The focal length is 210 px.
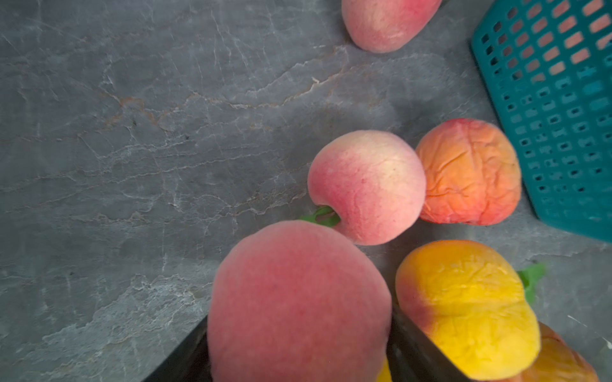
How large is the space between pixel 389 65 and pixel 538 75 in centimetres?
10.9

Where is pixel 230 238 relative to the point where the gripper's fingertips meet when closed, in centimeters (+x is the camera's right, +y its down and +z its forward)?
(-5.7, -1.7, 7.1)

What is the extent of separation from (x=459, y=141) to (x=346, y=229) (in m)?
0.092

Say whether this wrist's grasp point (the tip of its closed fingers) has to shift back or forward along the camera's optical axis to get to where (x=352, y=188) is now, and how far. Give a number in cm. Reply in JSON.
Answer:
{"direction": "forward", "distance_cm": 2.2}

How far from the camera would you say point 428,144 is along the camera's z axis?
151mm

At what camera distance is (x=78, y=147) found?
156mm

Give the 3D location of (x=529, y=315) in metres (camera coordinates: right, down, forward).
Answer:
(0.128, 0.065, 0.121)

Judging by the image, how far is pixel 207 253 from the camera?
163mm

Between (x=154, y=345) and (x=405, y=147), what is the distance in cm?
21.1

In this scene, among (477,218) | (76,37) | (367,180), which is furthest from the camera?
(76,37)

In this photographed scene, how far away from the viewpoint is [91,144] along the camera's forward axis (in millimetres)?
158

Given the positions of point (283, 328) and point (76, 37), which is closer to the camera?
point (283, 328)

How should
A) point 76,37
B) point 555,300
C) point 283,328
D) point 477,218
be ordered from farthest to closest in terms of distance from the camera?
point 555,300, point 76,37, point 477,218, point 283,328

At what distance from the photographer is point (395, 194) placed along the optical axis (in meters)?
0.114

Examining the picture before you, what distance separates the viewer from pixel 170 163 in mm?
165

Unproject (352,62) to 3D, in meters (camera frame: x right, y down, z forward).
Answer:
(0.044, -0.112, 0.195)

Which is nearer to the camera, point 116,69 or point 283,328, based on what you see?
point 283,328

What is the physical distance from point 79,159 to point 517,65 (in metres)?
0.347

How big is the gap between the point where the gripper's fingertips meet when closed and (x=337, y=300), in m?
0.033

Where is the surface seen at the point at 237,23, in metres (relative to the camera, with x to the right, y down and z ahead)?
(-0.057, -0.136, 0.183)

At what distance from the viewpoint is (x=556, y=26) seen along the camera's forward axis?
0.143 meters

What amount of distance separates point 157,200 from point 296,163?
110 mm

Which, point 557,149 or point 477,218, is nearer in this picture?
point 477,218

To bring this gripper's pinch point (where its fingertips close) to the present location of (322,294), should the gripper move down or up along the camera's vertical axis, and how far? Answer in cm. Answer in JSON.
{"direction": "up", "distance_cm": 2.0}

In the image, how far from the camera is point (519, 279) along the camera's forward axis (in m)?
0.130

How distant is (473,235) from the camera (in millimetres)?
199

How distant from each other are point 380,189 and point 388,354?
69 mm
